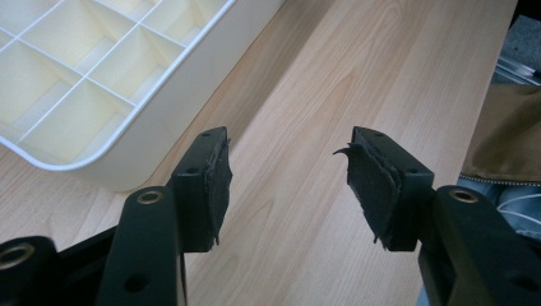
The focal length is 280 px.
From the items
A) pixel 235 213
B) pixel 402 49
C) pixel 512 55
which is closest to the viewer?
pixel 235 213

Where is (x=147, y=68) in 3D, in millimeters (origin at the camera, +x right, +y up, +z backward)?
(-105, 73, -238)

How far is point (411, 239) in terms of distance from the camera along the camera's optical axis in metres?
0.081

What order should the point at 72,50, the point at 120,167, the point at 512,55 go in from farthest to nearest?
the point at 512,55 → the point at 72,50 → the point at 120,167

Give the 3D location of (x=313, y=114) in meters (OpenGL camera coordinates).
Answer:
(0.039, 0.034, -0.244)

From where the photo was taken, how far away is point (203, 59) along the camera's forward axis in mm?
188

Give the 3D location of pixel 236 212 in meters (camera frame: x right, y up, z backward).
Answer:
(-0.025, -0.045, -0.210)

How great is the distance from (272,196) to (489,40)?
0.948 ft

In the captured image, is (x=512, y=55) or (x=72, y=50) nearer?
(x=72, y=50)

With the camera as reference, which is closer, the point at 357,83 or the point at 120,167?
the point at 120,167

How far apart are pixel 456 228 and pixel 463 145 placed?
0.226m

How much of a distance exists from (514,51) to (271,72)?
895 mm

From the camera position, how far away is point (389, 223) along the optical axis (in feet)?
0.261

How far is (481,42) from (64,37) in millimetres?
398

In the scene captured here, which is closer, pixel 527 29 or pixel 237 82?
pixel 237 82

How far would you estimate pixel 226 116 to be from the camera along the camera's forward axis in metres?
0.238

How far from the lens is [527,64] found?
763 mm

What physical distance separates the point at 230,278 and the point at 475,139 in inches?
10.95

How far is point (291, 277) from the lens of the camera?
0.196 meters

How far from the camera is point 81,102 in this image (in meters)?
0.193

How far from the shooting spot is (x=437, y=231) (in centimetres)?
7.1

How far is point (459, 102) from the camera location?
0.260 metres

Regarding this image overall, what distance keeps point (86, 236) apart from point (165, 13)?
18.4 centimetres
